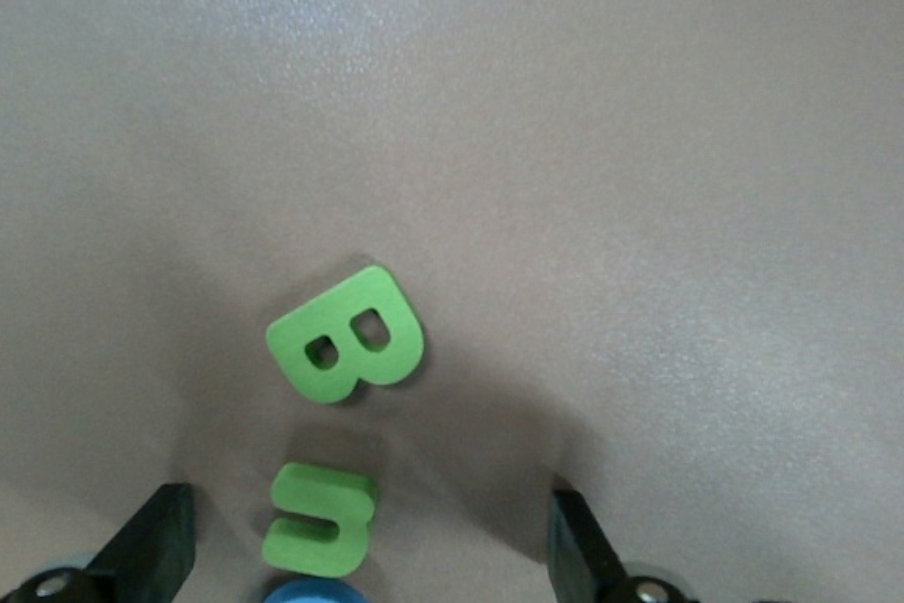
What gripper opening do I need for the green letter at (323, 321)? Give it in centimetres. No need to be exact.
Approximately 3 centimetres
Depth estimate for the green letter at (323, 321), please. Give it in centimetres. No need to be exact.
Approximately 13 centimetres
